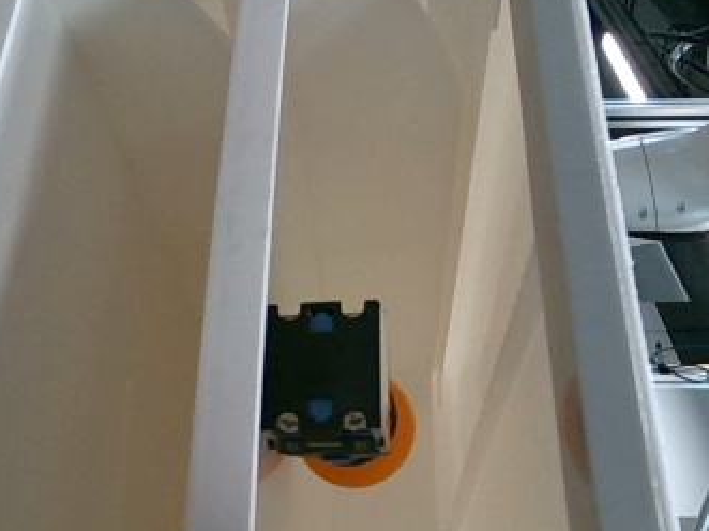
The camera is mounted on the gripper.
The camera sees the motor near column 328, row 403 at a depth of 0.20m.
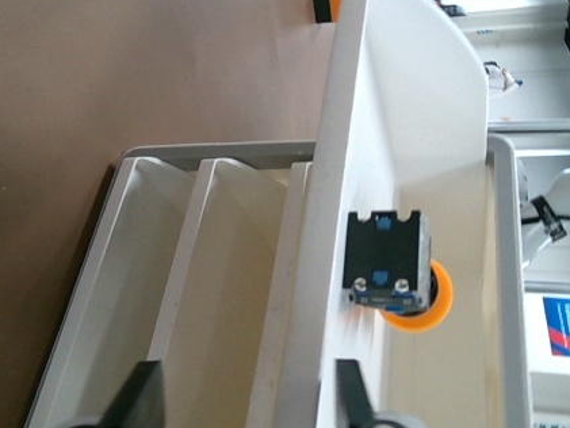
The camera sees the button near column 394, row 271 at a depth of 0.21m.
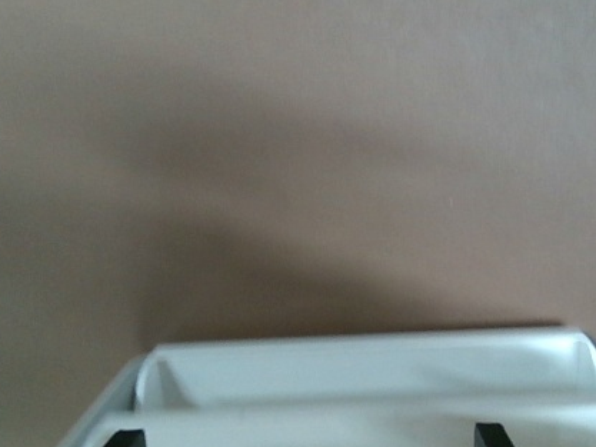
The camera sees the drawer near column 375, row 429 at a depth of 0.26m.
